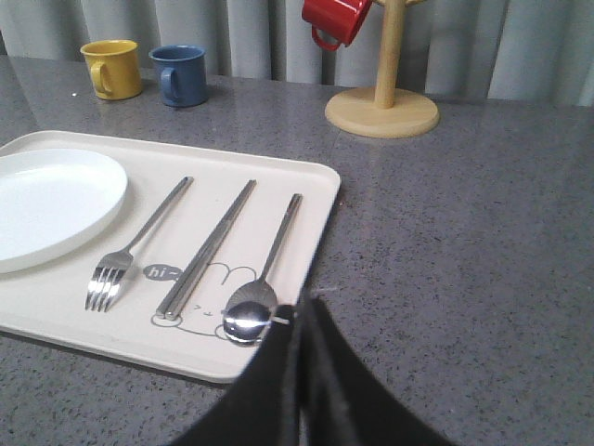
camera-to-tray @ (306,243) distance - 38.6cm
point (58,203) depth from viewpoint - 43.4cm
closer: point (405,66) or point (53,33) - point (405,66)
point (344,394) range from camera - 7.4cm
viewer distance to point (449,352) - 29.6cm
sensor-to-point (142,67) distance - 79.3cm
